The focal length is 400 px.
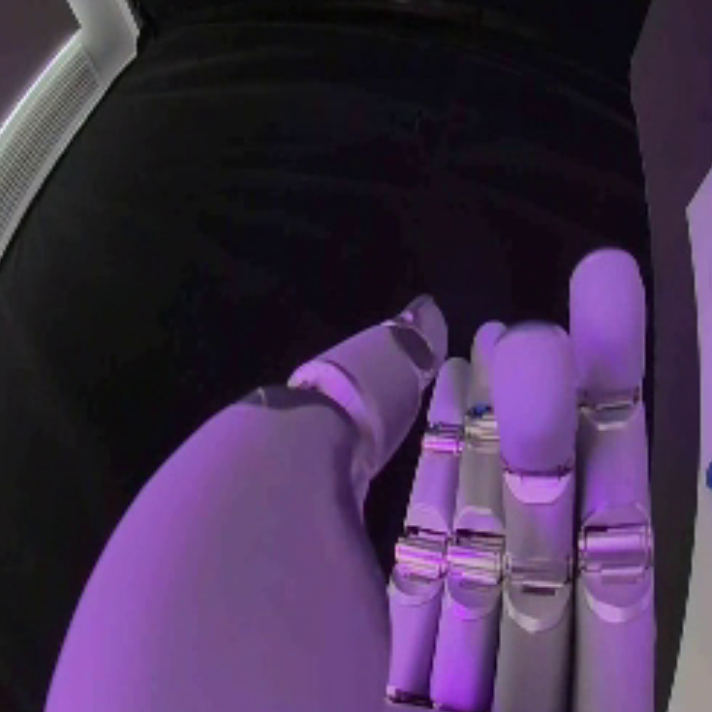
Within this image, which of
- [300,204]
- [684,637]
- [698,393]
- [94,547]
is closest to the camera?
[684,637]

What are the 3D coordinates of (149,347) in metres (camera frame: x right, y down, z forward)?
(-0.397, -0.028, 0.714)

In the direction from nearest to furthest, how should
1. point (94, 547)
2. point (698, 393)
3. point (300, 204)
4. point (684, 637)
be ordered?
point (684, 637)
point (698, 393)
point (94, 547)
point (300, 204)

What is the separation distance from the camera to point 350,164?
0.833 m

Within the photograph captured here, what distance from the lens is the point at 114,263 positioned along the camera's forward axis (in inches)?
32.29

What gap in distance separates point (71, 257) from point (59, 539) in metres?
0.572

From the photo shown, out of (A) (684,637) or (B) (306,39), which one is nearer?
(A) (684,637)

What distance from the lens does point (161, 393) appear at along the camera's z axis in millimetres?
671

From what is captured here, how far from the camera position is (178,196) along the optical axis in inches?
34.37

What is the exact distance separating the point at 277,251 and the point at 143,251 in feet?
1.068

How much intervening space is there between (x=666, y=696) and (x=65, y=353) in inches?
40.99

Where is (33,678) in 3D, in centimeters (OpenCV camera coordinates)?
(-63.2, 45.0, 49.1)

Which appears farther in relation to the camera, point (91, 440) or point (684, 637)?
point (91, 440)

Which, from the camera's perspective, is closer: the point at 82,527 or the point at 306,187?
the point at 82,527

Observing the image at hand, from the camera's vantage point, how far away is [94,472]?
0.629m

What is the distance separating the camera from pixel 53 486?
626mm

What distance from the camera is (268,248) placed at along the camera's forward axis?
766 mm

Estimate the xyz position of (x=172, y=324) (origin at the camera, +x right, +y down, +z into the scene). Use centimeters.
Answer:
(-35.1, -6.1, 72.7)

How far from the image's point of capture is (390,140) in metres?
0.848

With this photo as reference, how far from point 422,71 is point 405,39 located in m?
0.151

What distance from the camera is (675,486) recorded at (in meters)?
0.261

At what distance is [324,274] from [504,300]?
31.8cm

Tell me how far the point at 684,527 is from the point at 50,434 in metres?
0.987
